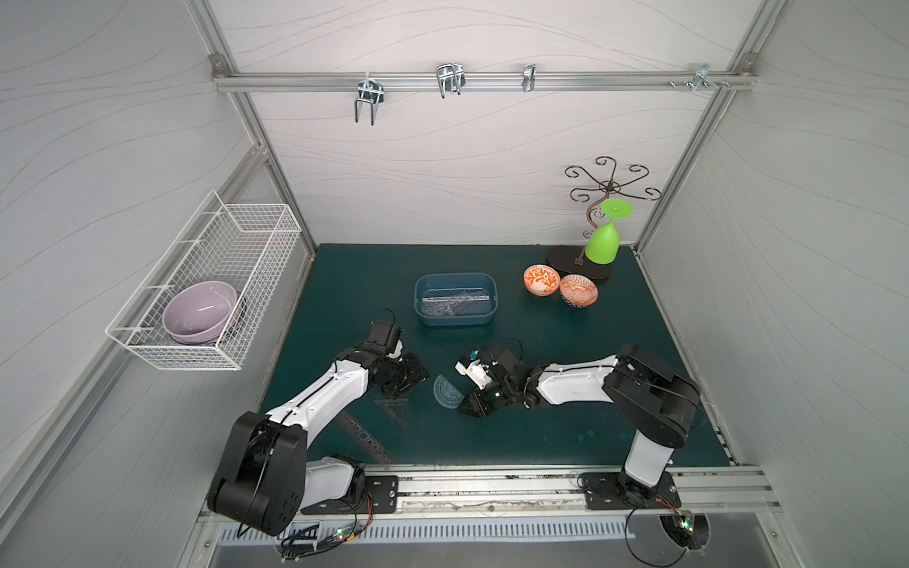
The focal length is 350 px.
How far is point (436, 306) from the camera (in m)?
1.065
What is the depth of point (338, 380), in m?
0.560
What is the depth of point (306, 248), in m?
1.228
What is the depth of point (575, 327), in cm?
103.7
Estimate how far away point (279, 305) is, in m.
1.088
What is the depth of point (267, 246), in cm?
68.5
